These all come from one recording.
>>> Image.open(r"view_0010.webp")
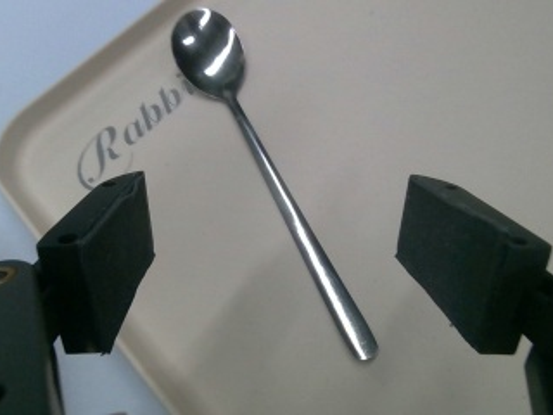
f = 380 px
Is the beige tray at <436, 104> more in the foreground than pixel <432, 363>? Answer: nope
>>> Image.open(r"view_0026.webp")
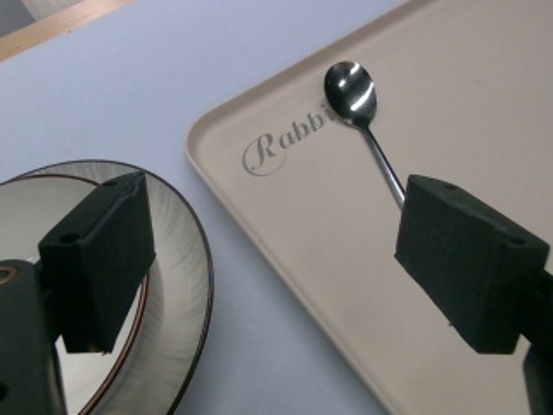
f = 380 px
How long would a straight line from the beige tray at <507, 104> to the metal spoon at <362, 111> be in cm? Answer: 9.7
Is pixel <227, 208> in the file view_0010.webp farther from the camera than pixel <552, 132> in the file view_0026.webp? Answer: nope
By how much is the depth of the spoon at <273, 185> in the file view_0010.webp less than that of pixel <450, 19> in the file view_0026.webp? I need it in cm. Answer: 15.0
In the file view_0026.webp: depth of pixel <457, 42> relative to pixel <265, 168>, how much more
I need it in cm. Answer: 5.4
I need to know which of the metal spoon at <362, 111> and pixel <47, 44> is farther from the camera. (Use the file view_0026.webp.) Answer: pixel <47, 44>
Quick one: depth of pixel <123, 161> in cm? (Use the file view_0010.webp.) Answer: 18.3
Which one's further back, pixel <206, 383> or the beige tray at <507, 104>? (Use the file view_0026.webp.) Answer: beige tray at <507, 104>
